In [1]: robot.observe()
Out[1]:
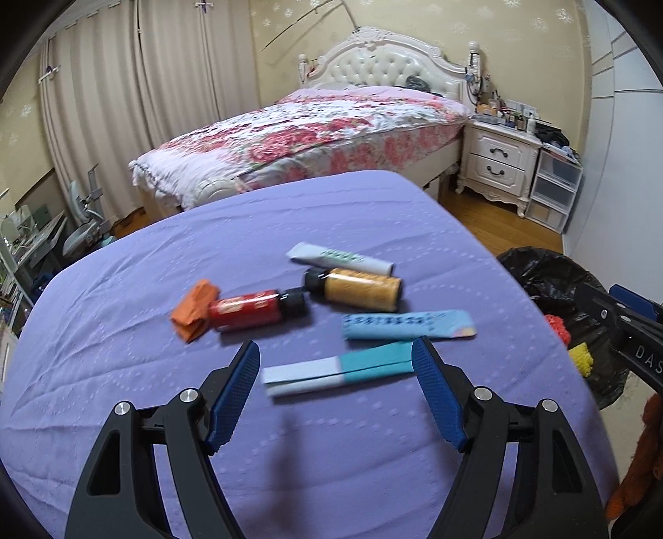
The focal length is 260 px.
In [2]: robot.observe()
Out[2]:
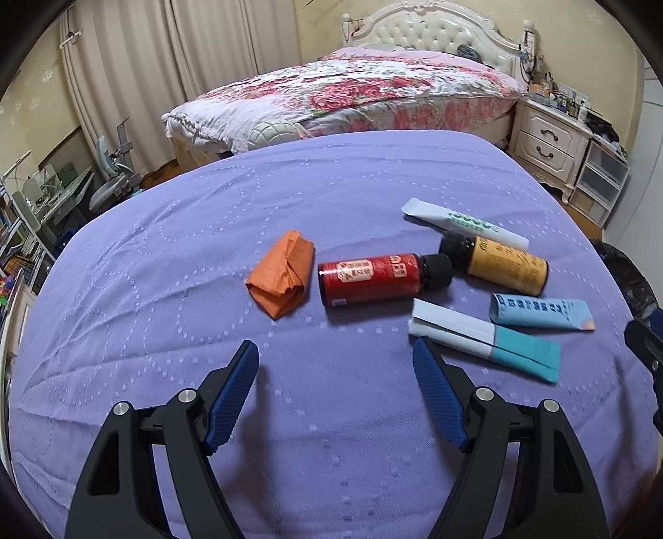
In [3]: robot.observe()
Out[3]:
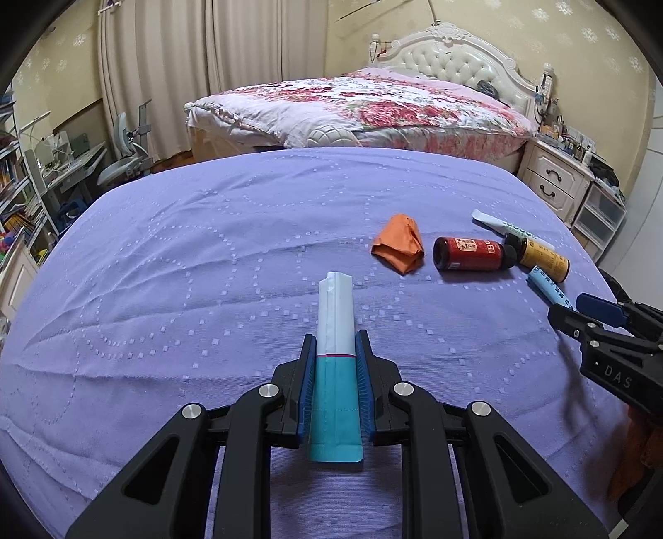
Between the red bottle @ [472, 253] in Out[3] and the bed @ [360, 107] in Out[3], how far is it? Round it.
53 cm
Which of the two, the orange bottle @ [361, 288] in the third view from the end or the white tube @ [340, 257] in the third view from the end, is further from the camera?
The white tube
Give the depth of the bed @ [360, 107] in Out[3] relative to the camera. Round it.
51 cm
